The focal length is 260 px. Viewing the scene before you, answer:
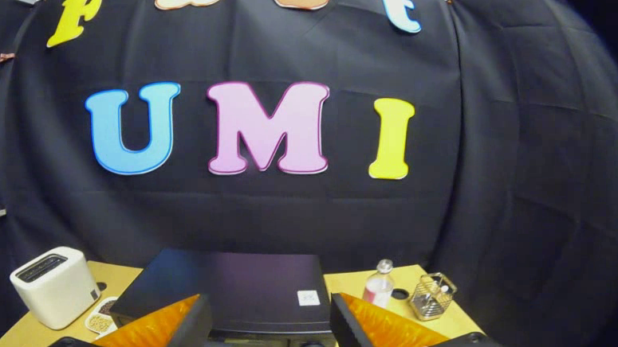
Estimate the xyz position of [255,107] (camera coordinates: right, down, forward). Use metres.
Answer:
(-0.161, -0.242, 0.785)

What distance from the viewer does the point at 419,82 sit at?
90.1 centimetres

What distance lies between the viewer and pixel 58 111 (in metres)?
0.60

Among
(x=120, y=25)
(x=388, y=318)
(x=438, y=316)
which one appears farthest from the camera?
(x=120, y=25)

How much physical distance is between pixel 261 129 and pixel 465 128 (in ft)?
2.69

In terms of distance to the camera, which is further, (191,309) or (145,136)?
(145,136)

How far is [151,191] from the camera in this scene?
2.424 ft

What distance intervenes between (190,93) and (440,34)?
1.08 meters

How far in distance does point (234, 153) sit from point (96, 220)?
58.4 cm

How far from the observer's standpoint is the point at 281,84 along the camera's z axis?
2.608 ft

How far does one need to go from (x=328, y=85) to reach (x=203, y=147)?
468 mm

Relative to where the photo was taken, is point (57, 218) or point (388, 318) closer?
point (388, 318)

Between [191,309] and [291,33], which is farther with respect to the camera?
[291,33]

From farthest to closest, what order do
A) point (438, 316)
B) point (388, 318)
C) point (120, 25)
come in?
point (120, 25) > point (438, 316) > point (388, 318)

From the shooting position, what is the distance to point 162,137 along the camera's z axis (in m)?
0.73

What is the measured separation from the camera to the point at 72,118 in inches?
24.86

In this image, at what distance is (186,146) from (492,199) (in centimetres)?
111.8

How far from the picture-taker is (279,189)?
83.1 centimetres

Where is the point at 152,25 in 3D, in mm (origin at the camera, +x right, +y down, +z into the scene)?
(-518, -632, 663)

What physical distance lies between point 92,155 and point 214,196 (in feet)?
1.60

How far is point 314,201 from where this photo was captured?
861mm

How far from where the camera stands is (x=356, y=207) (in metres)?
0.90

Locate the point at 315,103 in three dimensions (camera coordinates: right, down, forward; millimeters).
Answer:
(26, -260, 823)
